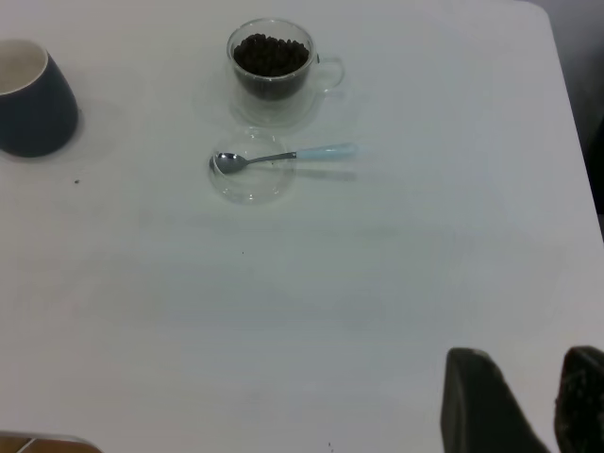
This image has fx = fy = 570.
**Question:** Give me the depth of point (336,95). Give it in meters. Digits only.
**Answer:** 0.638

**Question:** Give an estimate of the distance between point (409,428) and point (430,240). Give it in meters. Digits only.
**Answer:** 0.177

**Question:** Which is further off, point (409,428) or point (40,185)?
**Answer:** point (40,185)

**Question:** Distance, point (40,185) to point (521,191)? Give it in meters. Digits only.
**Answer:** 0.475

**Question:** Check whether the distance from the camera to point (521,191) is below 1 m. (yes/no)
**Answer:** Yes.

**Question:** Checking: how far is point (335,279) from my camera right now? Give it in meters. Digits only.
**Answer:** 0.522

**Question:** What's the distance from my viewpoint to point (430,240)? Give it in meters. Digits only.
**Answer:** 0.546

